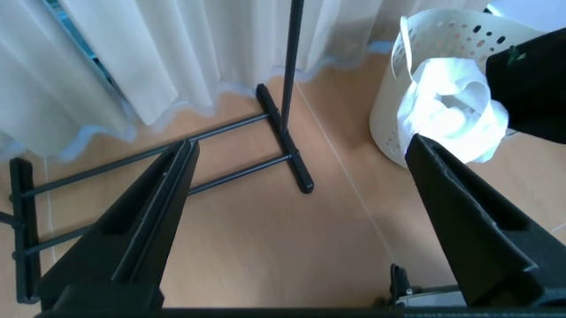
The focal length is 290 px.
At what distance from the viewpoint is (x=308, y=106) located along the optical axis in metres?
1.009

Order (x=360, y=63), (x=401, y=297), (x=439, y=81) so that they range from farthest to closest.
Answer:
(x=360, y=63) > (x=439, y=81) > (x=401, y=297)

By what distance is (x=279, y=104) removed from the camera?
100.2 centimetres

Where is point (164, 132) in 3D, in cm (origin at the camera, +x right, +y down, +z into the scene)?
(-37.3, -8.6, 94.0)

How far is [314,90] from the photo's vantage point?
104.2 cm

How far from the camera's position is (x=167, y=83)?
2.824ft

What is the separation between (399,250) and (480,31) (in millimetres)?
655

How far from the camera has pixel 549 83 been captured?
600 millimetres

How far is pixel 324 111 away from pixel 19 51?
80.9 cm

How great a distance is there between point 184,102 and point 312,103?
0.435 metres

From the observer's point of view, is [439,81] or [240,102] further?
[240,102]

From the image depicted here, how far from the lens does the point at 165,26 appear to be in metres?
0.667

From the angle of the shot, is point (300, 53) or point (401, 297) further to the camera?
point (300, 53)

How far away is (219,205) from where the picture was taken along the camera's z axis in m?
0.841

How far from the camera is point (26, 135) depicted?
0.748 meters

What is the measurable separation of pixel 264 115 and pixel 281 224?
0.362 m

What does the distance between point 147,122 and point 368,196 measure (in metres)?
0.704

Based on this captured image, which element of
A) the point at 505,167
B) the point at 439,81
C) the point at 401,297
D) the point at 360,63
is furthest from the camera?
the point at 360,63

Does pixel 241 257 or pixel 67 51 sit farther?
pixel 241 257

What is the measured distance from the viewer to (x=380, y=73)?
43.07 inches

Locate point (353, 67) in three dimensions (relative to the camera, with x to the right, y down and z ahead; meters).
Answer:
(0.277, -0.346, 1.100)

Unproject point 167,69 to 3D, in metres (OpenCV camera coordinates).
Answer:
(-0.318, -0.252, 0.818)

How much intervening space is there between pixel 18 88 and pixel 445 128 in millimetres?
967
